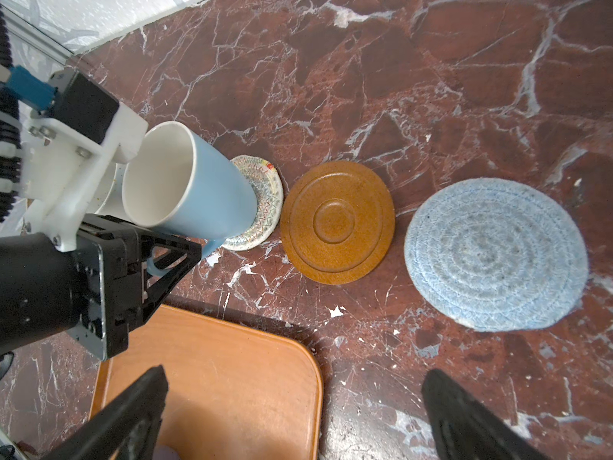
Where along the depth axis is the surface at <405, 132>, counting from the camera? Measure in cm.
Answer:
~24.3 cm
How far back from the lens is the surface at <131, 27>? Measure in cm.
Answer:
~48.1 cm
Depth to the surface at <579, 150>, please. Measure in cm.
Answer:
~19.5 cm
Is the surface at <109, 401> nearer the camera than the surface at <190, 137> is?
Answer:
nope
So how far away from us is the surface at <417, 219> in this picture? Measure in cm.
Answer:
~22.0 cm
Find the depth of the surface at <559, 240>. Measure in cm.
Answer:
~18.5 cm
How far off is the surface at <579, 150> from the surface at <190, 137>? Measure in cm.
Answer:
~28.3 cm
